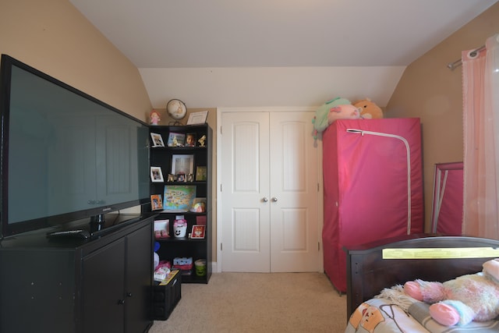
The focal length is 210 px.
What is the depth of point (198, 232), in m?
2.445
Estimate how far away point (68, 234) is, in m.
1.041
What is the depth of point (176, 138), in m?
2.514
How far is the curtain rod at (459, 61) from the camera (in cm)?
176.6
